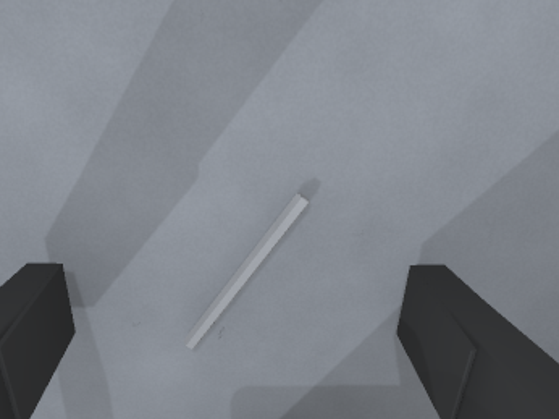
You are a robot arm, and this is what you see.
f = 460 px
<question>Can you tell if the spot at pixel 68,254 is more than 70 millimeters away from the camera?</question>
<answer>yes</answer>
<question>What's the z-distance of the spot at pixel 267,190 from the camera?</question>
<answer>12.2 centimeters</answer>
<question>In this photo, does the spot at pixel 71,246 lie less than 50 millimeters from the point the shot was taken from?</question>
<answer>no</answer>
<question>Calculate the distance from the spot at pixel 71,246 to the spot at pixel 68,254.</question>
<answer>0.3 centimeters</answer>
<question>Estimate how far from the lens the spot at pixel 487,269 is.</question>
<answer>13.6 centimeters</answer>
